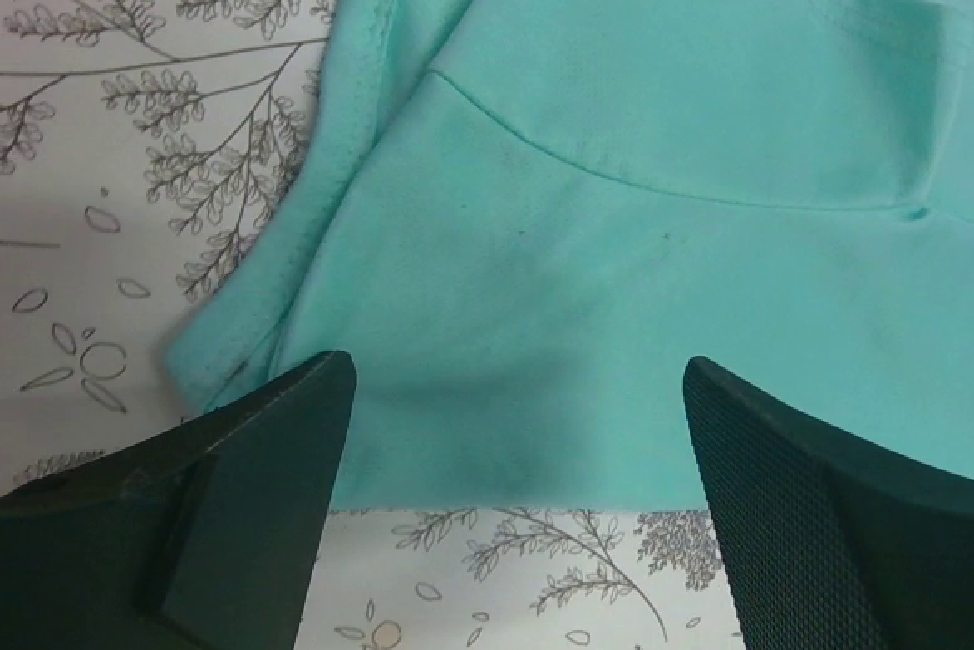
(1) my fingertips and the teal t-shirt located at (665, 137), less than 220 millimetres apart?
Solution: yes
